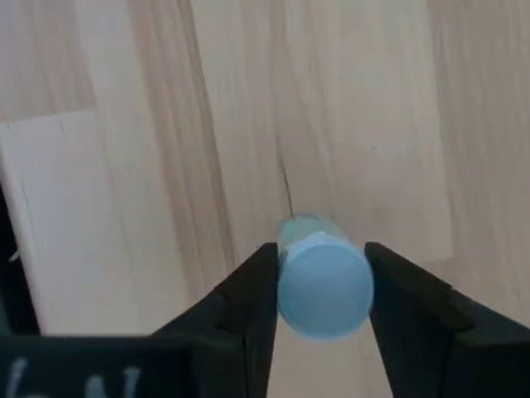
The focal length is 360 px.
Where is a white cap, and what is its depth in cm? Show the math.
Location: (327, 286)
Opposite edges: (325, 233), (325, 338)
Size in pixels = 338 - 233 = 105 px
Real size ≈ 2.8 cm
Distance from the camera = focal length × real size / size in pixels = 360 × 2.8 / 105 = 9.6 cm
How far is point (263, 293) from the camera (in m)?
0.074
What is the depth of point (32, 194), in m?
0.154
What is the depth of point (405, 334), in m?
0.081
